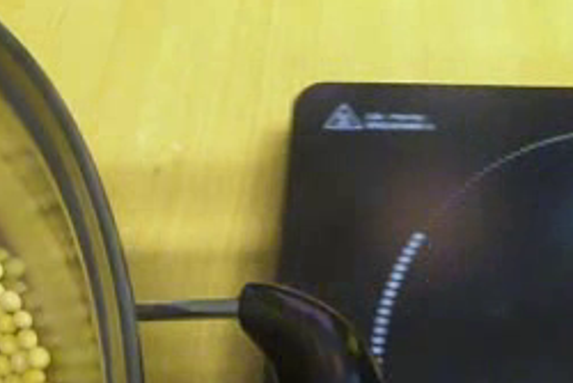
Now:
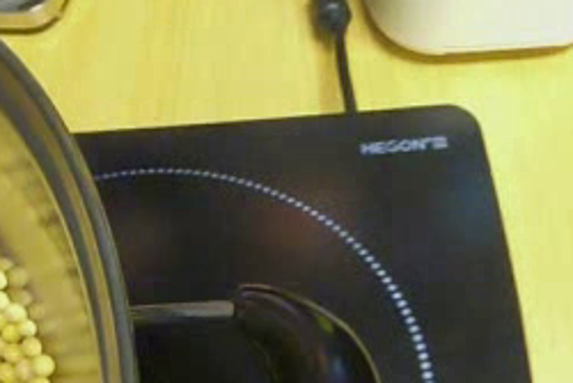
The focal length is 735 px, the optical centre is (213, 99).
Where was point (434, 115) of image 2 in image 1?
out of view
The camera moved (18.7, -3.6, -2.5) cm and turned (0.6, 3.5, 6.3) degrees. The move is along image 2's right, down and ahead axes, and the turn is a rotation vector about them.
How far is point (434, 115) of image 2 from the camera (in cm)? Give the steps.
In image 1: out of view, so can't triangulate
Estimated depth ~ 30.9 cm
